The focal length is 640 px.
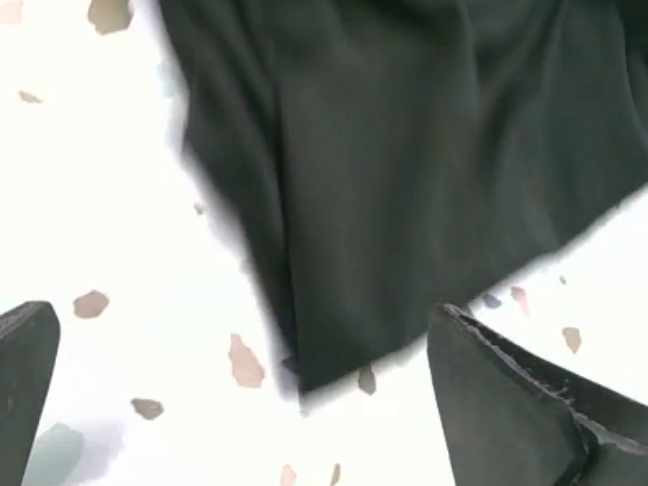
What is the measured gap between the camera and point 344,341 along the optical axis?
0.224 metres

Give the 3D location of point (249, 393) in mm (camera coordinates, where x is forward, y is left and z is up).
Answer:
(210, 25, -49)

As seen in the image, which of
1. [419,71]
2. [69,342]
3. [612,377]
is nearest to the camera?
[69,342]

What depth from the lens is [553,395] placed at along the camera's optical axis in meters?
0.095

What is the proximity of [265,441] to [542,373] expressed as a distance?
128 millimetres

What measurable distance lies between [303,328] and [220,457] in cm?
4.9

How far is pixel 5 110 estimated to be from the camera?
0.565ft

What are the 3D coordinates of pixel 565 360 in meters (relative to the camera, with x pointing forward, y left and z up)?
(0.319, -0.116, -0.057)

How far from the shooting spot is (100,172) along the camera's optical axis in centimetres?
18.7

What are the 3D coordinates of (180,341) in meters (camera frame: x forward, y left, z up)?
(0.197, 0.045, -0.030)

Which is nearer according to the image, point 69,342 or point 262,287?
point 69,342

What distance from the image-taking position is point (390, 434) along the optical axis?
0.804 ft

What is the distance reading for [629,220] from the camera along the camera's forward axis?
0.373 metres

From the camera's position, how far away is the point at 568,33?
0.910ft

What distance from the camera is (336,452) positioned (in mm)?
229

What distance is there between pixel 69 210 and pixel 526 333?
0.213 meters

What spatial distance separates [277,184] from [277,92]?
3.2 cm

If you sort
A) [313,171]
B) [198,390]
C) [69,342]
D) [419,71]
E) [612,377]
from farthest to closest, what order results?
[612,377] > [419,71] > [313,171] > [198,390] > [69,342]

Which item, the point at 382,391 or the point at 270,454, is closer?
the point at 270,454

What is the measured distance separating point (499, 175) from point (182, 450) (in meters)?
0.167

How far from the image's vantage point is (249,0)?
0.707ft

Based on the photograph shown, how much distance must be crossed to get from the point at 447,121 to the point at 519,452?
17.0 cm
